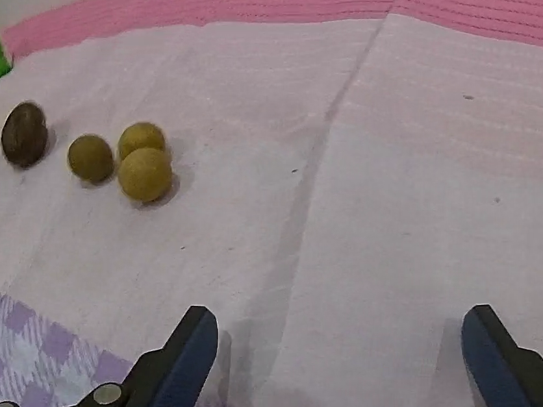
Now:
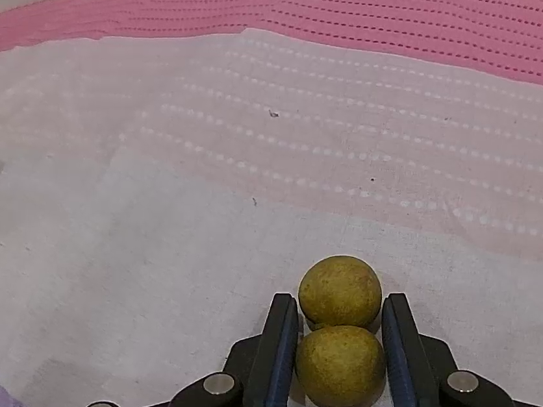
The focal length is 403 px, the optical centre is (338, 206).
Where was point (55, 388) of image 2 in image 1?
[329, 398]
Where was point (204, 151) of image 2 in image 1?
[412, 129]
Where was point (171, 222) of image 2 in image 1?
[413, 199]
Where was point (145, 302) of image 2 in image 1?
[418, 281]
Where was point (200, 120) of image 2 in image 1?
[390, 100]
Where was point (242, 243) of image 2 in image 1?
[494, 213]
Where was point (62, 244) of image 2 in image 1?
[274, 232]
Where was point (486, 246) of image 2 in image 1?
out of view
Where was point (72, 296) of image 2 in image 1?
[317, 288]
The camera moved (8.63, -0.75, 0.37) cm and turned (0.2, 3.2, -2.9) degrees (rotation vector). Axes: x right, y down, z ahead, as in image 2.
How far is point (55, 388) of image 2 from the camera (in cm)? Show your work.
Same point in image 1: (329, 398)
Lens distortion: too large to triangulate
Depth by eye ≈ 10.2 cm
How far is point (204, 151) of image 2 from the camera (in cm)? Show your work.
Same point in image 1: (412, 129)
Lens distortion: too large to triangulate
Depth by eye ≈ 17.5 cm
